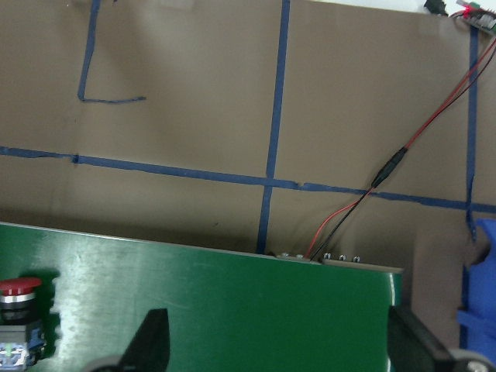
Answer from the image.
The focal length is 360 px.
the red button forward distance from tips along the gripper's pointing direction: 6.8 inches
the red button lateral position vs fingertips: left: 9.0 inches
